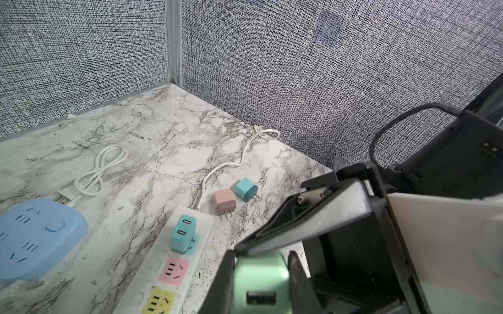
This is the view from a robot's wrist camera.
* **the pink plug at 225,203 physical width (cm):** 5
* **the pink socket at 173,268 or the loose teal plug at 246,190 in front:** pink socket
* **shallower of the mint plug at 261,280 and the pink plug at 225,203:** mint plug
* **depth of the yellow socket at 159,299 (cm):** 24
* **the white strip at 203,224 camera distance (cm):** 33
